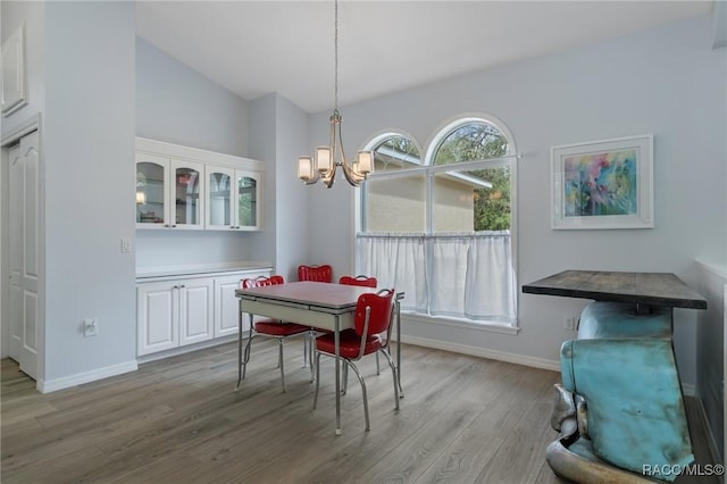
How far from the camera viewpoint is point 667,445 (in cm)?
175

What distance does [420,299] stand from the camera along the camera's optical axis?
14.3 ft

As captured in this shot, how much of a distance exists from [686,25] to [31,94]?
5.25 m

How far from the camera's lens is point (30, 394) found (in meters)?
2.99

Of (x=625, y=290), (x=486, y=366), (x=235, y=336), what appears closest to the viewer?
(x=625, y=290)

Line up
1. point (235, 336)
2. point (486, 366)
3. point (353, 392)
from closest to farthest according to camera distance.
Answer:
point (353, 392) → point (486, 366) → point (235, 336)

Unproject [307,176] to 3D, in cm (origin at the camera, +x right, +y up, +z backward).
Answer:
(-44, 51, -302)

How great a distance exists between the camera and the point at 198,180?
4375 millimetres

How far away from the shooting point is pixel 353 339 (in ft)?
8.96

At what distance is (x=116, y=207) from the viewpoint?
342 cm

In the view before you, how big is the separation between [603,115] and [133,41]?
4.19 metres

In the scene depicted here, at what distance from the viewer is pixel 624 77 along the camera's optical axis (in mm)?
3207

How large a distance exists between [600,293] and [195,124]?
4503mm

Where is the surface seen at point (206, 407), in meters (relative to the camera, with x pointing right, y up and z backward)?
(-1.13, -1.19, -2.80)

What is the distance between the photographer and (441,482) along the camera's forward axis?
6.37ft

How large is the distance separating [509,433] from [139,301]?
3.29 m

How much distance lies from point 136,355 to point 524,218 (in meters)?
3.83

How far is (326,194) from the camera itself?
514cm

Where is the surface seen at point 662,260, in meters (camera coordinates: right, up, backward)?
(2.34, -0.15, -3.05)

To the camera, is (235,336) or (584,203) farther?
(235,336)

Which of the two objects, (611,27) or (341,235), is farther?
(341,235)

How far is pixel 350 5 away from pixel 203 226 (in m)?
2.75

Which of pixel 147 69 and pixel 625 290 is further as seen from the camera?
pixel 147 69
